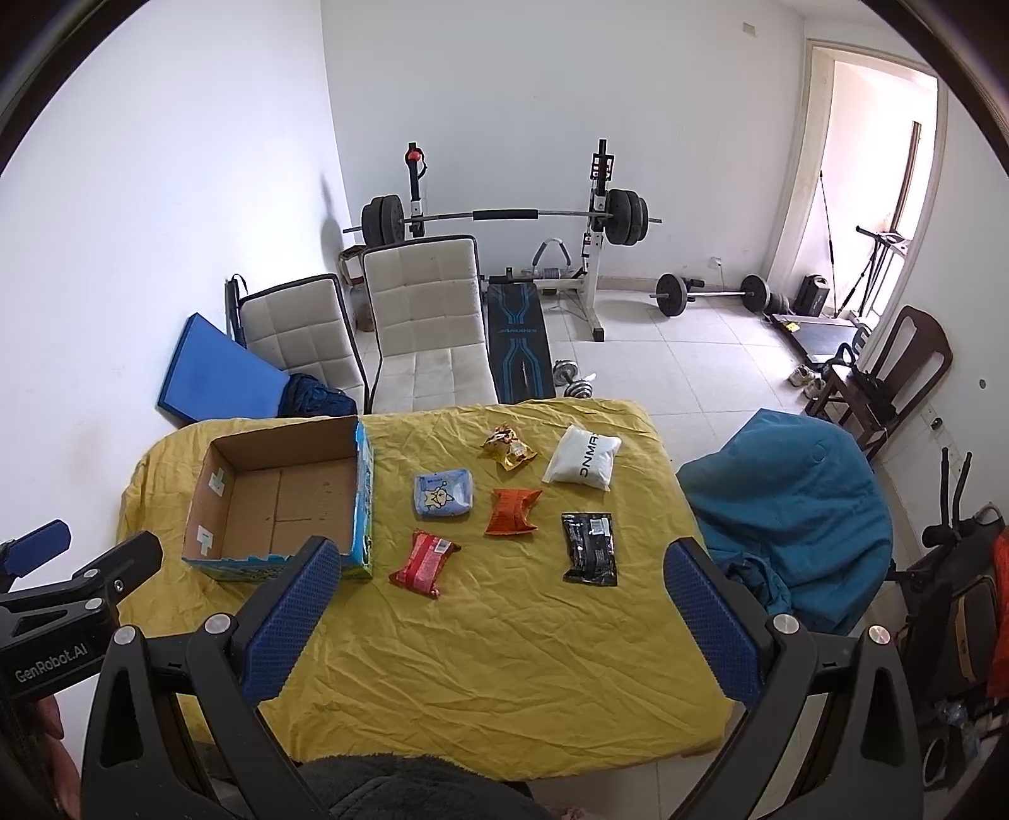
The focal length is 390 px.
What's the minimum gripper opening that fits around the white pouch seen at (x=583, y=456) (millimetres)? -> 104 mm
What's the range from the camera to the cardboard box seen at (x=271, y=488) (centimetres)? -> 64.7 cm
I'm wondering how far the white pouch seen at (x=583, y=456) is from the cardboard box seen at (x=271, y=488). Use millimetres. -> 581 mm
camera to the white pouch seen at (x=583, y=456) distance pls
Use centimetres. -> 63.5 cm
